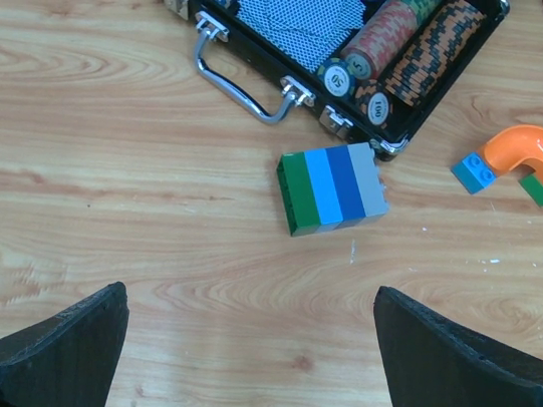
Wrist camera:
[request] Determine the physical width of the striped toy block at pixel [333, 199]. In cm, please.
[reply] 8.0 cm
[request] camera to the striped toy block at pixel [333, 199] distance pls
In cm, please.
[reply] 35.3 cm
